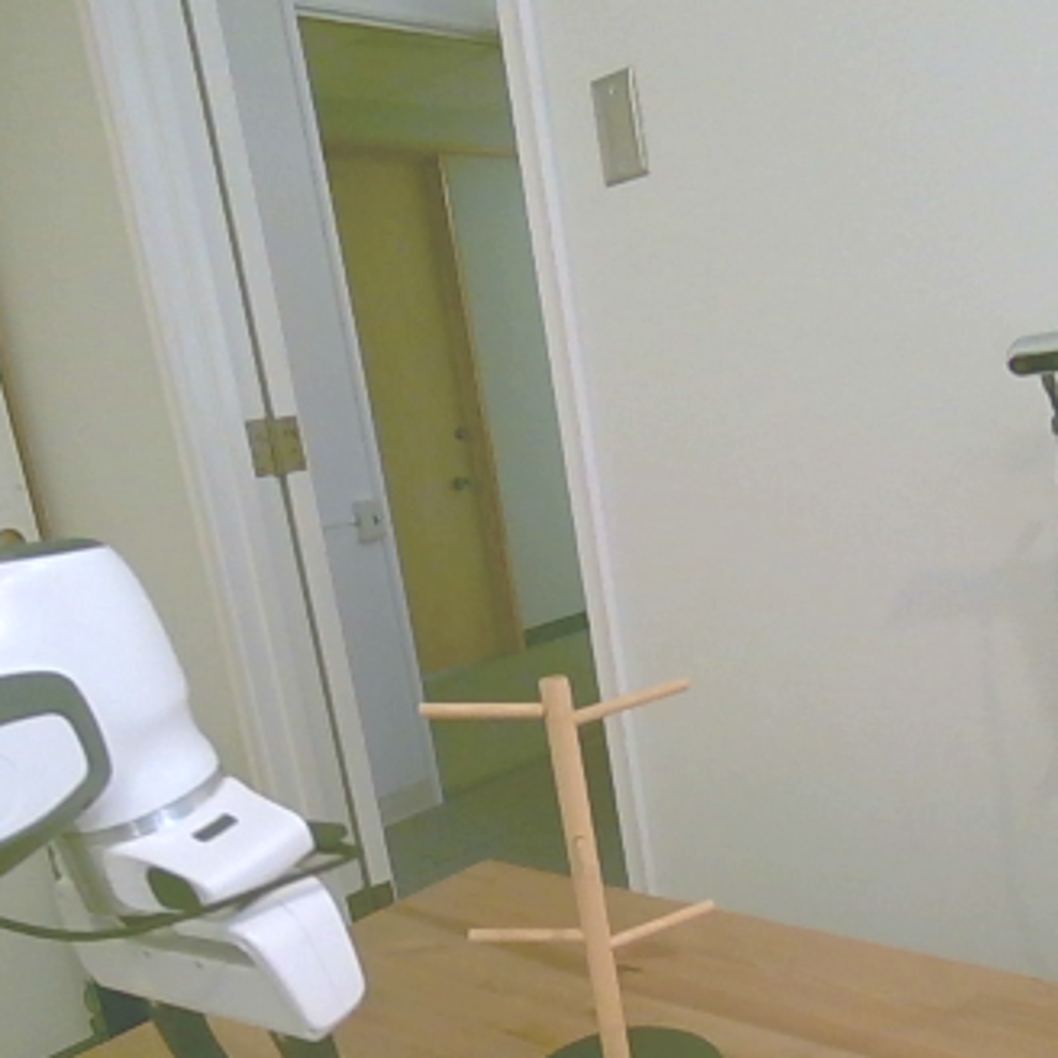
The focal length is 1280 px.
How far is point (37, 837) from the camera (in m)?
0.546
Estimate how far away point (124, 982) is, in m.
0.705
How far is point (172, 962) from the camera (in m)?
0.665
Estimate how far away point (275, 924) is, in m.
0.602
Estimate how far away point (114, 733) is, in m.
0.589
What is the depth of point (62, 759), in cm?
55.2
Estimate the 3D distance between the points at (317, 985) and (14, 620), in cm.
21.4
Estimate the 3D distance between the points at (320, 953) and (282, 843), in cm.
5.6
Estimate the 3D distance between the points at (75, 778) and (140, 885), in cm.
7.3
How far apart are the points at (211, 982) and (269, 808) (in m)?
0.098
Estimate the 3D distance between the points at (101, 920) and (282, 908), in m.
0.152
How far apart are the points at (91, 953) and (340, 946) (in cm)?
18.3
